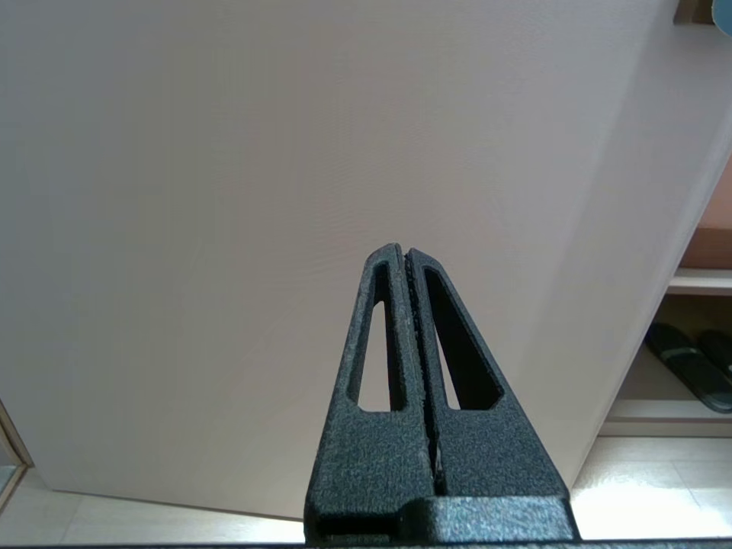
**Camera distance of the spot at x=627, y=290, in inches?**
23.9 inches.

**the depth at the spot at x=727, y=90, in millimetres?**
476 millimetres.

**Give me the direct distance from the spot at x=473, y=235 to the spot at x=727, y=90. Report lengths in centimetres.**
27.6 centimetres.

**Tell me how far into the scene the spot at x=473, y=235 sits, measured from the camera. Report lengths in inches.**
22.7 inches.

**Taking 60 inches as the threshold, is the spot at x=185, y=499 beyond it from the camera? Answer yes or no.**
No.

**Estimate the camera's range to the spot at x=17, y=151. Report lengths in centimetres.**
55.1 centimetres.

